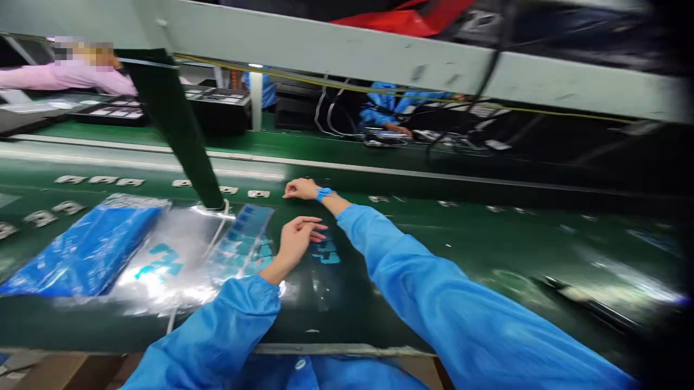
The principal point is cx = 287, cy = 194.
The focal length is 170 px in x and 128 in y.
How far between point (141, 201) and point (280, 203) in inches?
15.38

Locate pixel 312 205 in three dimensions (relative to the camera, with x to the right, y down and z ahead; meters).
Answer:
(0.084, 0.051, 0.574)

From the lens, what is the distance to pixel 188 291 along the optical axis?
329 mm

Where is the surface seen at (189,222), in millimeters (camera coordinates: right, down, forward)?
(-263, 98, 453)

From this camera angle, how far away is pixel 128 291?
1.063 feet

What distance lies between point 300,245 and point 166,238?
331mm

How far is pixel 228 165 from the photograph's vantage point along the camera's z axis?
1.210m

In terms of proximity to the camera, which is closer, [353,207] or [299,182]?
[353,207]

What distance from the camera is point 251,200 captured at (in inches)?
21.59

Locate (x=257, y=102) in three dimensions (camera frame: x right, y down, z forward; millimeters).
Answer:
(-143, -577, 798)

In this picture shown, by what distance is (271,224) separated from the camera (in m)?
0.479

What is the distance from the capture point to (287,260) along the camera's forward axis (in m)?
0.325

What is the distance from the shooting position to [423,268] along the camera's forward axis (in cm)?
24.3

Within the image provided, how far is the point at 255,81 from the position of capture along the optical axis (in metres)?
0.718

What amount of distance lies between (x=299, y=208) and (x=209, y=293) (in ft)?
1.162

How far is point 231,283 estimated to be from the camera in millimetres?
312

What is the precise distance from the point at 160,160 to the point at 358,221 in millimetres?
699

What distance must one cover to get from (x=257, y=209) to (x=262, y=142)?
830 mm

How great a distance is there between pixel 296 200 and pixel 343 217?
22.0 centimetres

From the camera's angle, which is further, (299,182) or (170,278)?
(299,182)
